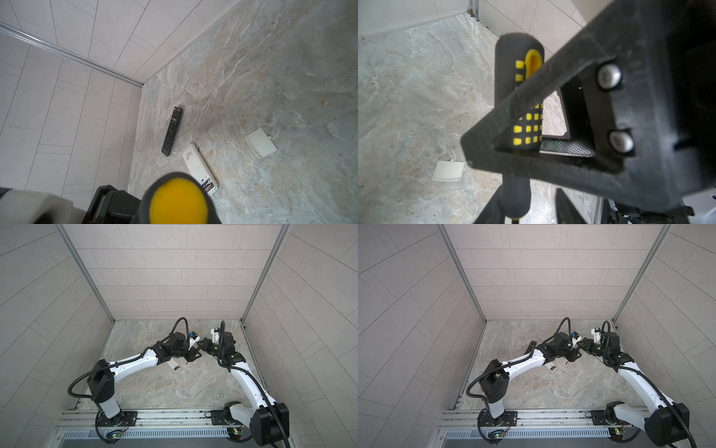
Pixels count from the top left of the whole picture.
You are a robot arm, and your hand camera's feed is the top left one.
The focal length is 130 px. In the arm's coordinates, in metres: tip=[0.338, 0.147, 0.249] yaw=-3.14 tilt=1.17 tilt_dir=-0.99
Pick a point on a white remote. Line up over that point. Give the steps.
White remote: pixel (196, 165)
Going straight down, the gripper lands at: (273, 184)
Offset right in the picture ≈ -0.160 m
Offset up in the picture ≈ 0.043 m
Picture right, in the arm's axes = (cos(yaw), sin(yaw)) = (cos(-3.14), sin(-3.14)) = (-1.000, -0.002)
Picture up, in the arm's axes = (-sin(yaw), cos(yaw)) = (0.002, -1.000)
Move = offset right × picture right + offset up × picture up = -0.160 × (-1.000, -0.002) + 0.043 × (0.002, -1.000) = (0.160, -0.043) m
Target = tip + move = (0.338, 0.147) + (0.160, -0.043) = (0.498, 0.104) m
Distance to move = √(0.160² + (-0.043)²) = 0.166 m
Lined up to begin with (within 0.02 m)? 0.166 ≥ 0.02, so no
